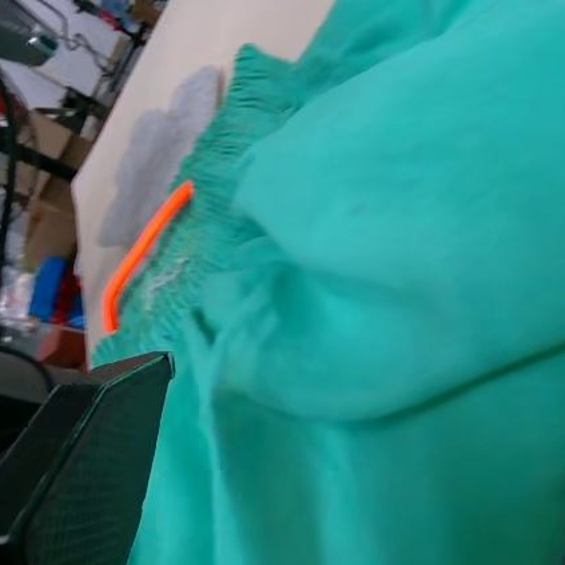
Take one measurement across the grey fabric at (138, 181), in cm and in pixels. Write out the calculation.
Physical size ≈ 13.5 cm
Edges: (102, 244), (205, 67)
Apparent size = √((205 - 102)² + (244 - 67)²) = 205 px
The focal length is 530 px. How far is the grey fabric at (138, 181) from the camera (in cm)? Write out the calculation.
Distance from the camera = focal length × physical size / apparent size = 530 × 13.5 / 205 = 34.9 cm
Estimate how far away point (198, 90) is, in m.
0.32
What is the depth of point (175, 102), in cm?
34.1
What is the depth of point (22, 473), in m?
0.06
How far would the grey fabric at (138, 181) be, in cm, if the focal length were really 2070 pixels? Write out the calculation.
Distance from the camera = focal length × physical size / apparent size = 2070 × 13.5 / 205 = 136.3 cm
